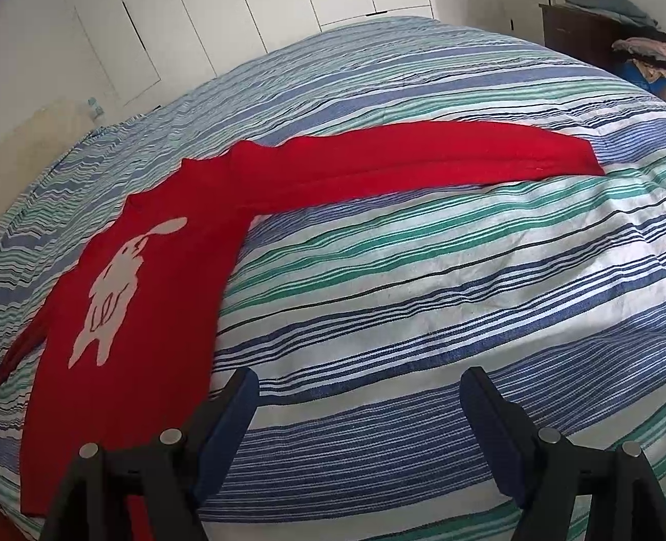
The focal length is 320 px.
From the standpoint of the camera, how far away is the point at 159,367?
0.208 m

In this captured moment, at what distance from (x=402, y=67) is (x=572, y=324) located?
0.533 m

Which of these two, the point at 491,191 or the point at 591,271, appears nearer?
the point at 591,271

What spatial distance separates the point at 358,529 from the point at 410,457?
1.59 inches

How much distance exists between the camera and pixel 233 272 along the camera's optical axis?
253 millimetres

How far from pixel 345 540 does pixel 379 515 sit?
19mm

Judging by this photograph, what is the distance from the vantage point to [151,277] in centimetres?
29.5

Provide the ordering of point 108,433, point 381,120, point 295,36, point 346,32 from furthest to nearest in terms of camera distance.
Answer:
point 295,36 > point 346,32 > point 381,120 > point 108,433

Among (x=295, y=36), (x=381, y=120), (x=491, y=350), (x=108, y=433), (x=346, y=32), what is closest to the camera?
(x=491, y=350)

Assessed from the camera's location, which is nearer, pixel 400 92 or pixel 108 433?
pixel 108 433

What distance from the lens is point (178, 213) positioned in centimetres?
37.2

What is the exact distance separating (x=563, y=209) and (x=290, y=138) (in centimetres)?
30.7

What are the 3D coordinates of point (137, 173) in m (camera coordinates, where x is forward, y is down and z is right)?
(0.628, -0.237, -0.470)

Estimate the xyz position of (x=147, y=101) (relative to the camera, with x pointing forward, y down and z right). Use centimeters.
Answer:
(186.2, -130.4, -144.5)

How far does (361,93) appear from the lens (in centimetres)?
42.4

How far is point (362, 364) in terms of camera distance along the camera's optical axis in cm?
16.2

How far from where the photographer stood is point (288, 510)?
4.54 inches

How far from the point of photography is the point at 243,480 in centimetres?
13.2

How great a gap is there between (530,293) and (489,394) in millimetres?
99

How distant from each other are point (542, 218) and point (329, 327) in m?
0.167

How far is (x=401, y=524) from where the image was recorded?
0.311ft

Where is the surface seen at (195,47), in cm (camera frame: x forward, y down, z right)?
(165.9, -157.1, -99.9)

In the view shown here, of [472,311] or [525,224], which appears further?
[525,224]
